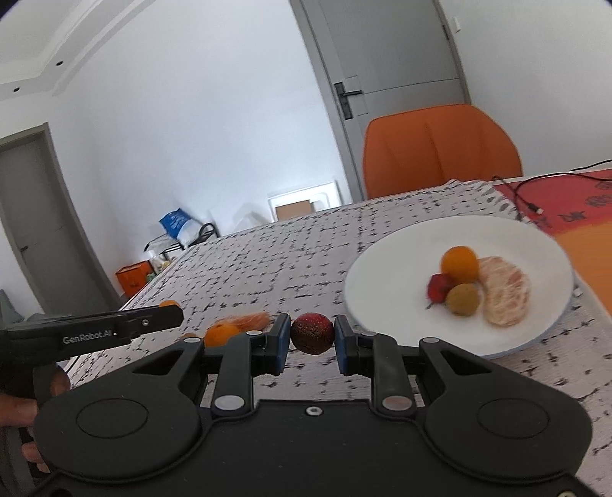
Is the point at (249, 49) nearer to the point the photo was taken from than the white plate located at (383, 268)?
no
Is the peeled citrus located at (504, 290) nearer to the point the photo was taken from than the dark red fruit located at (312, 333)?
no
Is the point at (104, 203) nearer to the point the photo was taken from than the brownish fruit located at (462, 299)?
no
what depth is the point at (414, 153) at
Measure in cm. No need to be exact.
Its depth is about 72 centimeters.
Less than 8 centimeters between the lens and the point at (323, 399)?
no
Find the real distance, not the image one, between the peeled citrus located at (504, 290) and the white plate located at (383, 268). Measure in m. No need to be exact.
It comes to 0.12 meters.
